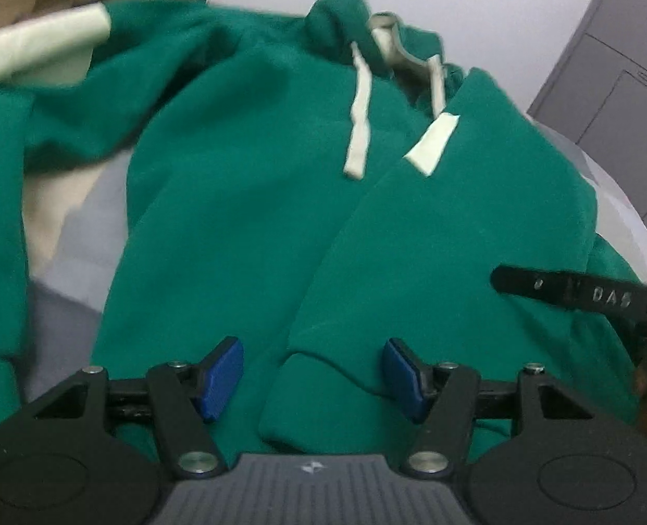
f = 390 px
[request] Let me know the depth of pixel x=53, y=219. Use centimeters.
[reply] approx. 20.1 centimeters
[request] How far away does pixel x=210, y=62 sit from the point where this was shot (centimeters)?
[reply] approx. 27.7 centimeters
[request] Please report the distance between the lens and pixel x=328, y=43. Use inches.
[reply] approx. 18.2 inches
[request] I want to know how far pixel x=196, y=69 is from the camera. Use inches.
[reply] approx. 10.7 inches
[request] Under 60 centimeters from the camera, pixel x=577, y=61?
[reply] no
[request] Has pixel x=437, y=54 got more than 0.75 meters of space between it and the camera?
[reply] no
